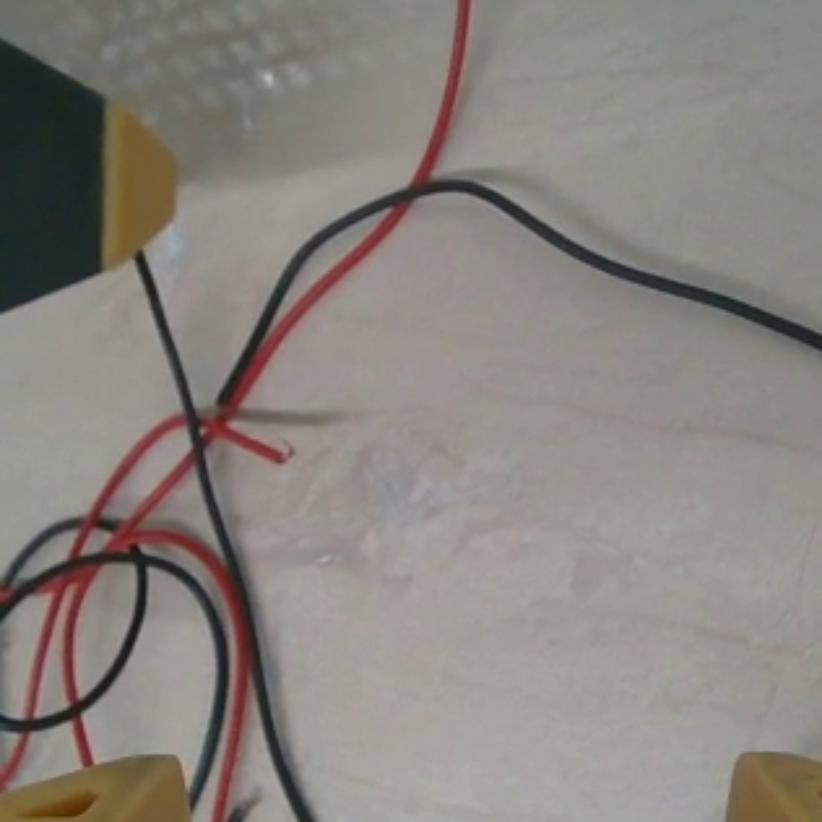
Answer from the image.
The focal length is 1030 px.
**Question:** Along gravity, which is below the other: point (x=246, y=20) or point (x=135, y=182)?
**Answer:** Point (x=246, y=20) is lower.

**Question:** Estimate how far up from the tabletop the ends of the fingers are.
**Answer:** I'd estimate 14.4 cm.

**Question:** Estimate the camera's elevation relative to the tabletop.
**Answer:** The camera is at 23.3 cm.

